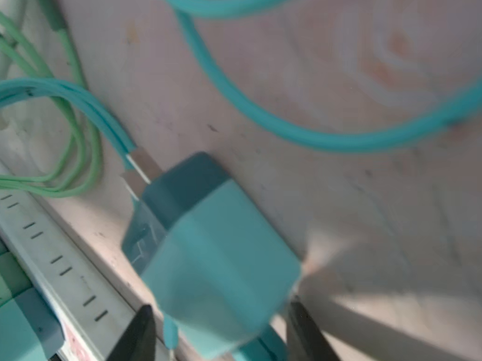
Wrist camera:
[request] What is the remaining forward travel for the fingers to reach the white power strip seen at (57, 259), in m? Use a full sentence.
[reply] The remaining forward travel before the fingers are even with the white power strip seen at (57, 259) is 0.095 m.
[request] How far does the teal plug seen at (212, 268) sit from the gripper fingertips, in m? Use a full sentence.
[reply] The gap from the gripper tips to the teal plug seen at (212, 268) is around 0.024 m.
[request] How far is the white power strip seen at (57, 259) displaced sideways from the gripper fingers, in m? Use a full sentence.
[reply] To line the gripper up with the white power strip seen at (57, 259), it needs to move 0.106 m to the left.
